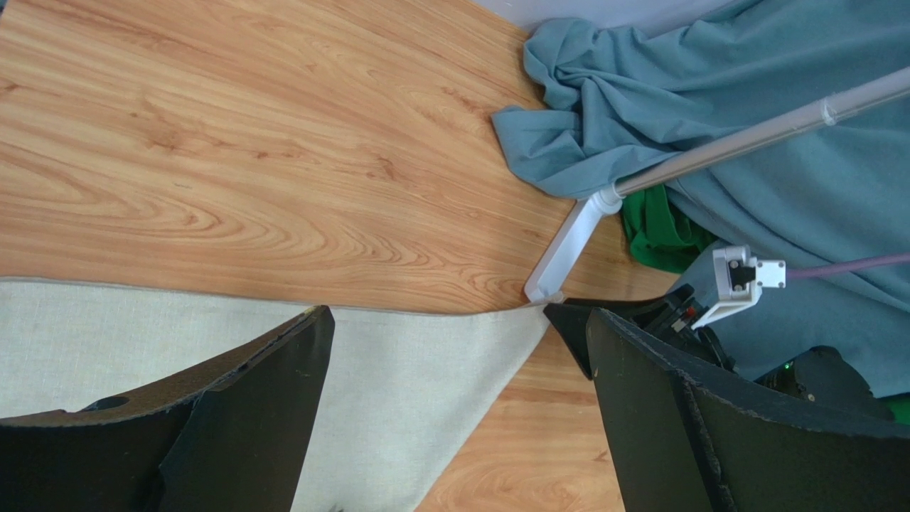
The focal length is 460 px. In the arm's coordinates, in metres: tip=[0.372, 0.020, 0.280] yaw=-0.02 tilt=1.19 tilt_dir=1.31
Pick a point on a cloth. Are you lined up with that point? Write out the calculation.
Cloth: at (96, 340)
Spot straight below the gripper: (293, 351)
Error right in the image ≈ -0.130 m
Error up in the image ≈ 0.002 m
Image right, in the arm's axes = (cos(yaw), sin(yaw)) = (cos(-0.02), sin(-0.02)) = (1.000, -0.020)
Image up, in the arm's axes = (-sin(yaw), cos(yaw)) = (0.020, 1.000)
Move = error right * image right + error up * image up = -0.130 * (1.000, -0.020) + 0.002 * (0.020, 1.000) = (-0.130, 0.005) m
Target = tip + move = (0.372, 0.020) + (-0.130, 0.005) = (0.242, 0.025) m
Distance to move = sqrt((-0.130)^2 + 0.005^2) = 0.130 m
Lined up (within 0.02 m)? 0.130 >= 0.02, so no
